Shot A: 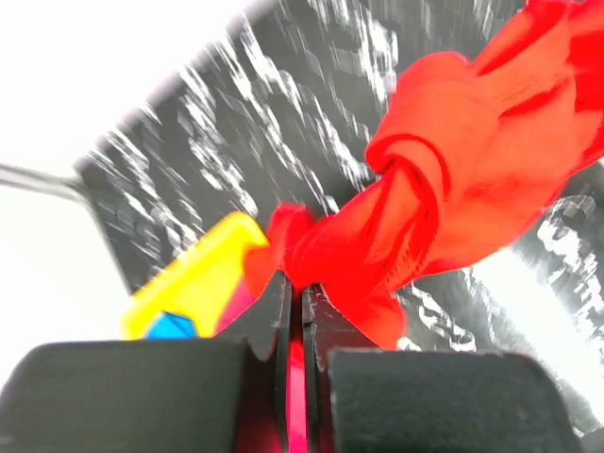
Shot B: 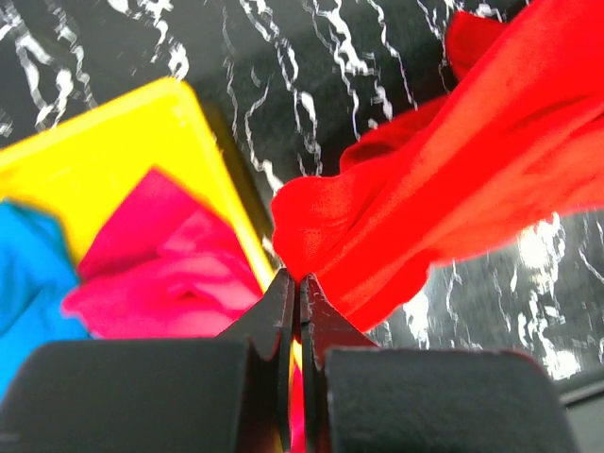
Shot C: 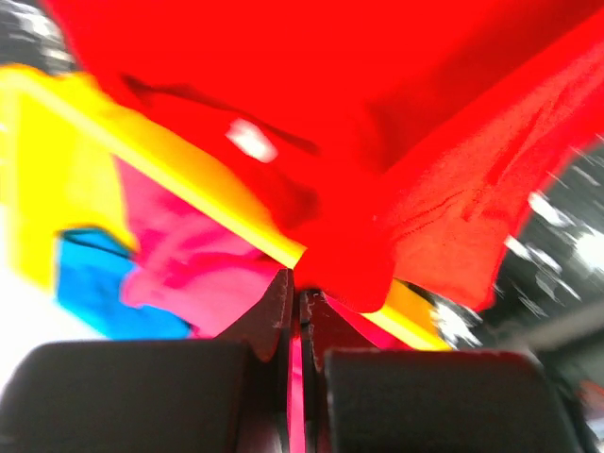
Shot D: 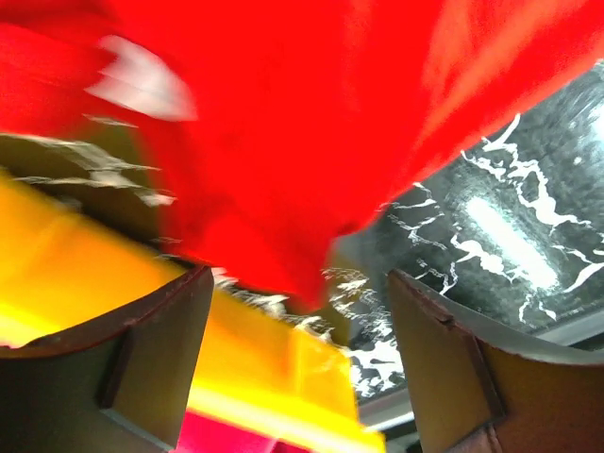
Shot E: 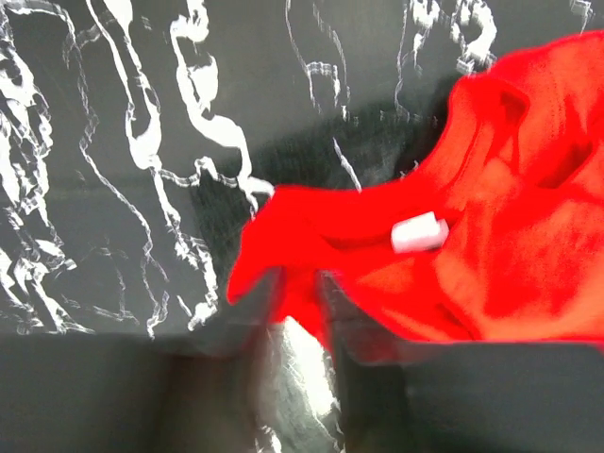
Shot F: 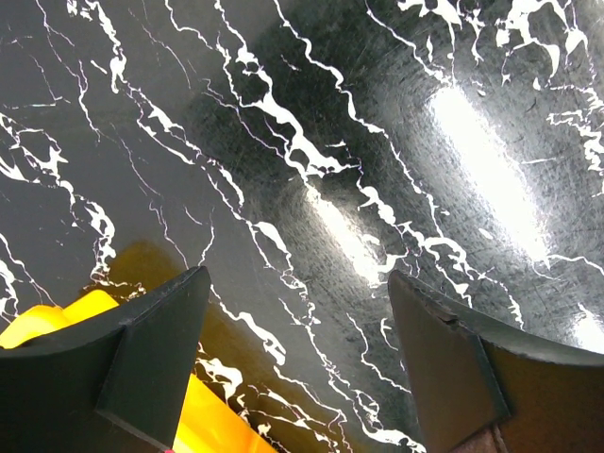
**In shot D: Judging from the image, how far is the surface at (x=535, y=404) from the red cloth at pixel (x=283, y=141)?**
10.6cm

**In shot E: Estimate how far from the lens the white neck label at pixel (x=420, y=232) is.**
16.7cm

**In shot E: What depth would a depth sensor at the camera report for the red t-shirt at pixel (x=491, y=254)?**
16.0cm

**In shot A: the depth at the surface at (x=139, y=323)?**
51.8cm

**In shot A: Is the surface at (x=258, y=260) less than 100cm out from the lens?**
yes

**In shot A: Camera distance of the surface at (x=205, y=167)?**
56.7cm

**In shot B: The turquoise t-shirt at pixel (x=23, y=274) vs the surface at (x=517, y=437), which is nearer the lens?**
the surface at (x=517, y=437)

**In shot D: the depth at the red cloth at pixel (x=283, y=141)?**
13.3cm

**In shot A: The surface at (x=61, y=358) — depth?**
3.3cm

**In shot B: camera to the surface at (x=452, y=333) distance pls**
38.8cm

